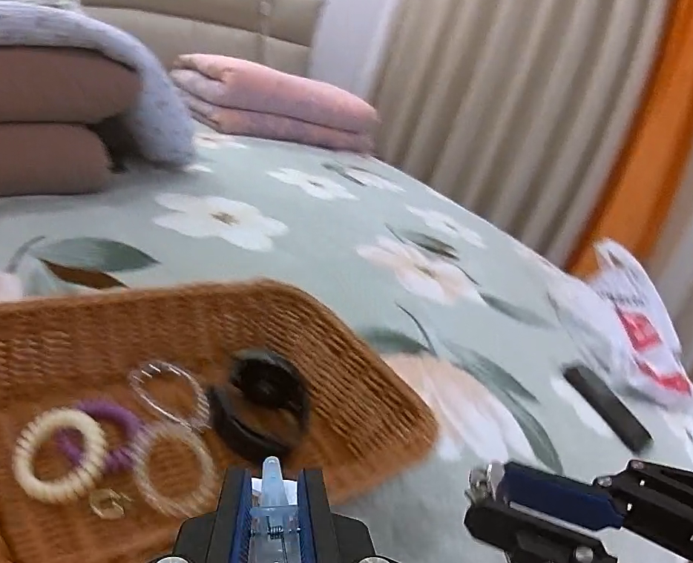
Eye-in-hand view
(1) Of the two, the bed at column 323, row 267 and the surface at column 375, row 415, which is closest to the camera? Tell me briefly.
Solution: The closer one is the surface at column 375, row 415.
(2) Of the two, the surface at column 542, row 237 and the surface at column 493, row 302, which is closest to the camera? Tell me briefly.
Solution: The closer one is the surface at column 493, row 302.
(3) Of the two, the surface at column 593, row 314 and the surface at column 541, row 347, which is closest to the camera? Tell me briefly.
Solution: The closer one is the surface at column 541, row 347.
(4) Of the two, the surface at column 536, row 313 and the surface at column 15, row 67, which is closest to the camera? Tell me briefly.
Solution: The closer one is the surface at column 15, row 67.
